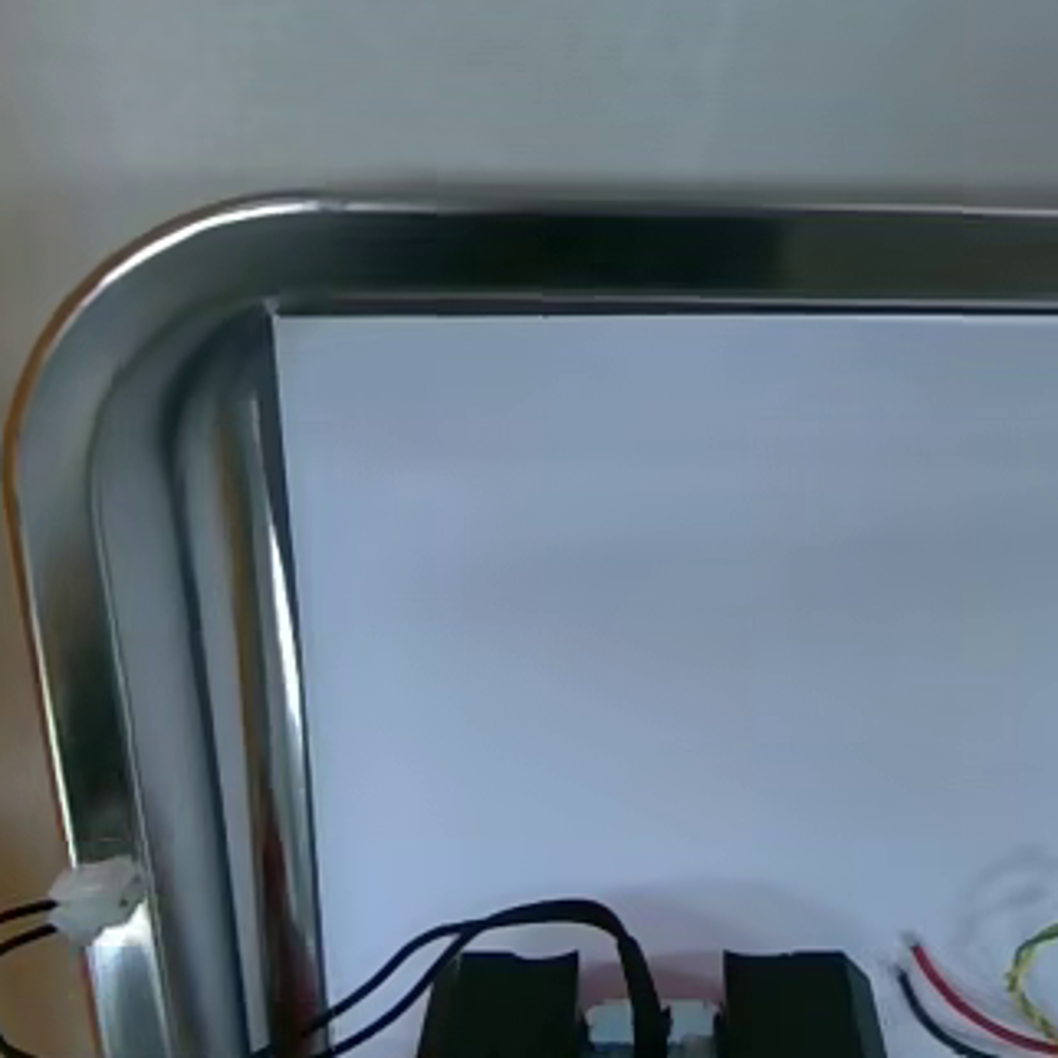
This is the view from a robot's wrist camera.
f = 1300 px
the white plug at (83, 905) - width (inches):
0.5
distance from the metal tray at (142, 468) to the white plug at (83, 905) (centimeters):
6.4
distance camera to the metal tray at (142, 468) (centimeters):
16.3
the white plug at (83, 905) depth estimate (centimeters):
17.6
